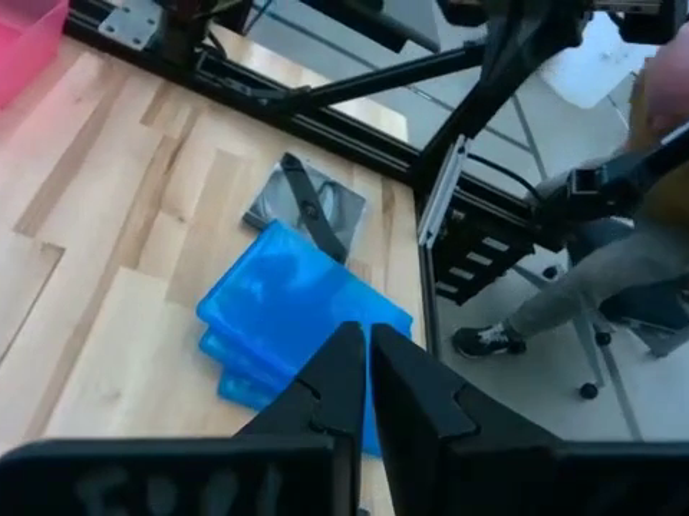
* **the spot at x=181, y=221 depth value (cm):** 44.9
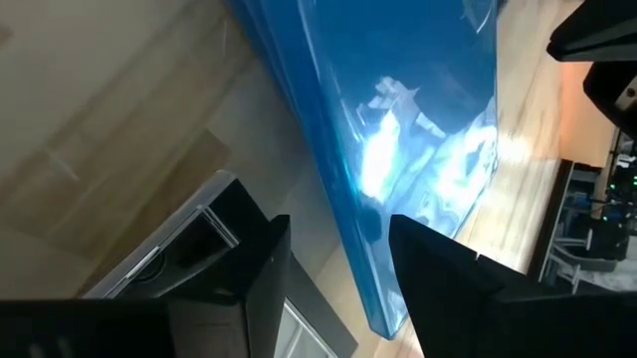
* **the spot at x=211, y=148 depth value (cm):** 10.0
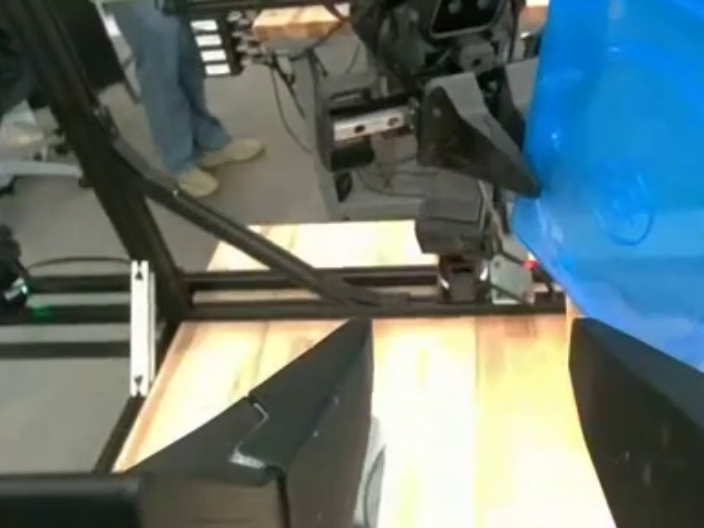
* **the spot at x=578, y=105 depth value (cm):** 24.6
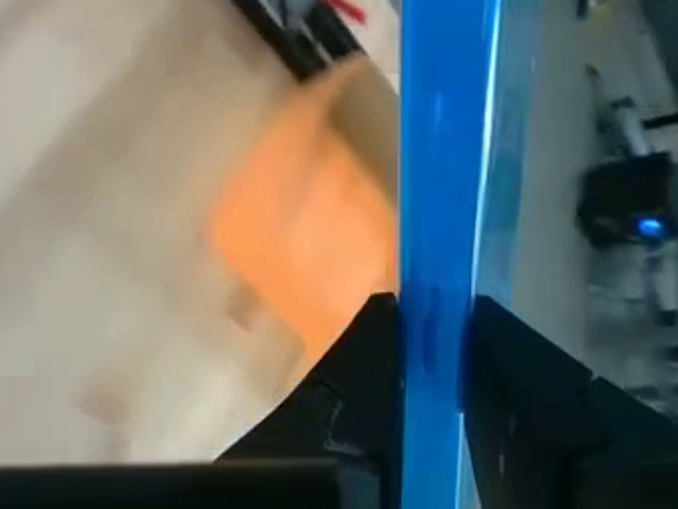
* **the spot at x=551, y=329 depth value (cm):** 292.9
